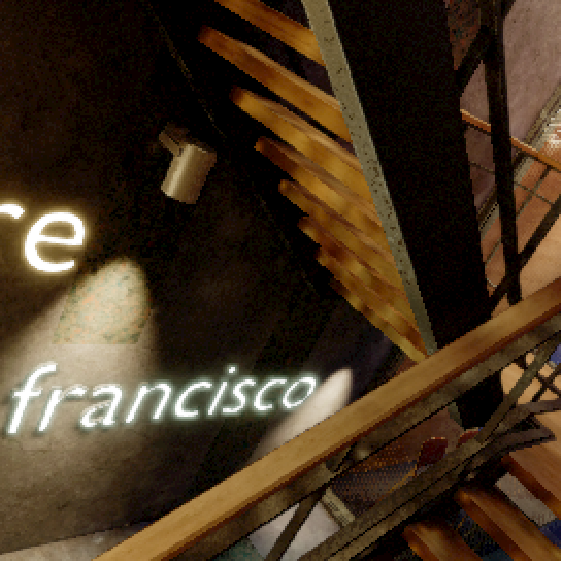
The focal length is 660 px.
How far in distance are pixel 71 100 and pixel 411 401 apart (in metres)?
1.75

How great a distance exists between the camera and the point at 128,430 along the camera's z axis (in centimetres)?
396

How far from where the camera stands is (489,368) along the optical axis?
89.5 inches

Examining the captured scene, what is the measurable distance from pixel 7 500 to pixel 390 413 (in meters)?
2.72

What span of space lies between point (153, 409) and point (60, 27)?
7.48 feet

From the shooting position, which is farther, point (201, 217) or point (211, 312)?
point (211, 312)

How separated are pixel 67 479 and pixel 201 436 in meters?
0.95

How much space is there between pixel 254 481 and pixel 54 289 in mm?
1745

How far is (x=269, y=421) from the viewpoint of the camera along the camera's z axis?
4896mm

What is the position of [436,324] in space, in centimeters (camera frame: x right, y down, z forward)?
(57, 17, 242)

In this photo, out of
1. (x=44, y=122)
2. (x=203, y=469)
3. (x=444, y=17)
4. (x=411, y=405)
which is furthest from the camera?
(x=203, y=469)

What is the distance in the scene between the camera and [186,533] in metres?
1.61

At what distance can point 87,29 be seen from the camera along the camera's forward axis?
254 cm

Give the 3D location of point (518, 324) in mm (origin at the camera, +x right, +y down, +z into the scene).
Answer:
(775, 154, 2141)

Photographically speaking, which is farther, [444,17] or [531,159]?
[531,159]

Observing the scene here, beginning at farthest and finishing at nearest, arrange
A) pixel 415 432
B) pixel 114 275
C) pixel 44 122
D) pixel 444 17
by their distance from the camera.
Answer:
pixel 415 432 > pixel 114 275 > pixel 44 122 > pixel 444 17

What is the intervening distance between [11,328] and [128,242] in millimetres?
674

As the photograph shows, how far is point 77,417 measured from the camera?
363 cm

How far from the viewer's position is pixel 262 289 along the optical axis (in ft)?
13.1

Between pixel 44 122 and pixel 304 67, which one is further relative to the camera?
pixel 304 67

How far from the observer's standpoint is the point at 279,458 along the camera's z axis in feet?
5.80

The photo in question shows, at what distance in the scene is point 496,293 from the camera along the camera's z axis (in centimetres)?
272

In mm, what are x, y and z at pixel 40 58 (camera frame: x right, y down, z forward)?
(-875, -792, 2491)
